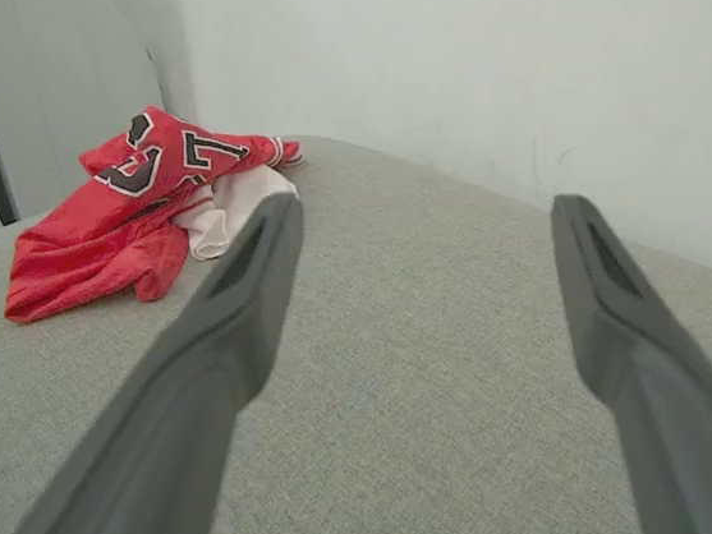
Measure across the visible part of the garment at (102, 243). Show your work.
Physical size: about 17.5 cm
Edge pixels: (25, 321), (214, 134)
Size in pixels = sqrt((214 - 25)^2 + (321 - 134)^2) = 266 px
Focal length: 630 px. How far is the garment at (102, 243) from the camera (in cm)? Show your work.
Distance from the camera = focal length * physical size / size in pixels = 630 * 17.5 / 266 = 41.4 cm
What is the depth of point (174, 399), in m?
0.07
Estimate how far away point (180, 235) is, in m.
0.46
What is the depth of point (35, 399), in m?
0.33
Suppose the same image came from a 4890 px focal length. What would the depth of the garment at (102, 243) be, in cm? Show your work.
Distance from the camera = focal length * physical size / size in pixels = 4890 * 17.5 / 266 = 321.7 cm
